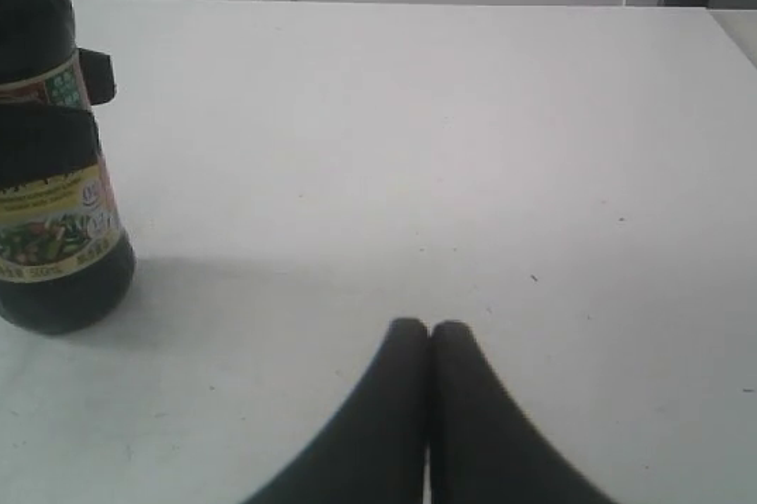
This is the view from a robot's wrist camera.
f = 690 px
[request] In the direction the gripper is pointing, how far off is the bottle at (44, 234) (centimetres)?
[reply] 17.7
[request] how much to nudge the hand left or right for the bottle at (44, 234)
Measure in centimetres.
[reply] 16.4 left
